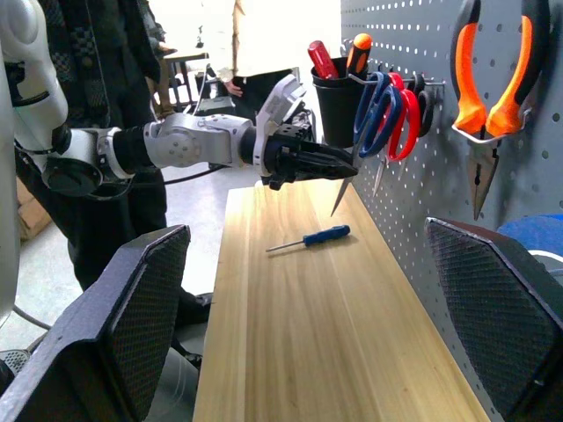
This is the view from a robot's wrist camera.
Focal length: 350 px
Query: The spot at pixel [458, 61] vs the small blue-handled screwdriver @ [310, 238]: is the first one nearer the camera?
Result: yep
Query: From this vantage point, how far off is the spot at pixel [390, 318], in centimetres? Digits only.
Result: 44.6
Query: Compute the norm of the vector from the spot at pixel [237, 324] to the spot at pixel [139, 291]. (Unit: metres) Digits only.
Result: 0.423
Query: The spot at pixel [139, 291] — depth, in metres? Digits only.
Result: 0.068
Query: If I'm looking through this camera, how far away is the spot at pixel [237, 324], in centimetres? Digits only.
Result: 46.7
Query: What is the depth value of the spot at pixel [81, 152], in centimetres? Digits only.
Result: 41.6
